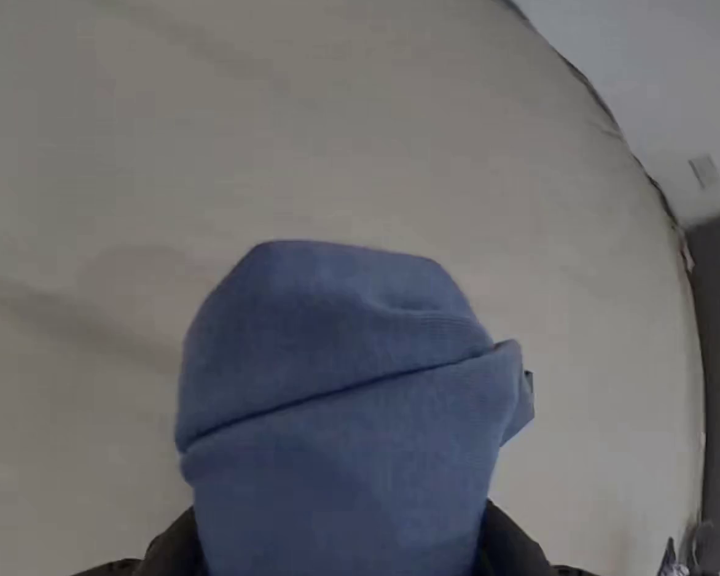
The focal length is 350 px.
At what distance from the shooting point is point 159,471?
128mm

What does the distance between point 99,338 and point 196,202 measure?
0.289 ft

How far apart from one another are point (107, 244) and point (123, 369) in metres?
0.06

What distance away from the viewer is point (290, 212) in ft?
0.67

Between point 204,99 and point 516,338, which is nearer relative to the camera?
point 204,99

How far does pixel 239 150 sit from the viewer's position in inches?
7.90

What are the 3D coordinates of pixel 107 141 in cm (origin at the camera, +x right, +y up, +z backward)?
(-14.6, 9.2, -16.0)

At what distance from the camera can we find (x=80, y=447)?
113 millimetres

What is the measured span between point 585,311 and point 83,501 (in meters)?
0.47

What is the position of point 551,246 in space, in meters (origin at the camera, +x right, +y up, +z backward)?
(0.211, 0.051, -0.350)

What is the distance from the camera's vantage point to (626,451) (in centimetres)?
34.7

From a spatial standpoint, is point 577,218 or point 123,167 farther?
point 577,218

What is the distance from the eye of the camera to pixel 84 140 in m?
0.15

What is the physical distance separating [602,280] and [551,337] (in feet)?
0.64

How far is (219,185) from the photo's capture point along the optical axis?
187 mm

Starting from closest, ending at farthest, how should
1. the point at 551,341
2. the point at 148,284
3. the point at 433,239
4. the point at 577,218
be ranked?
the point at 148,284
the point at 433,239
the point at 551,341
the point at 577,218

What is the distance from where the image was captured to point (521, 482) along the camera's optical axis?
0.760 ft

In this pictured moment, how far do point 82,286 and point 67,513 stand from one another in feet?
0.36

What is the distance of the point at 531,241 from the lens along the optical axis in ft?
1.08

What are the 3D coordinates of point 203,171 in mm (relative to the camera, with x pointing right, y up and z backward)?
(-90, 70, -185)

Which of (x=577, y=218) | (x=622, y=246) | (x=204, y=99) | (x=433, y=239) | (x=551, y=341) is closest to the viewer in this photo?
(x=204, y=99)

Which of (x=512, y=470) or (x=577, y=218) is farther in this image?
(x=577, y=218)

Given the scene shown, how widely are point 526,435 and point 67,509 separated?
31.3 centimetres
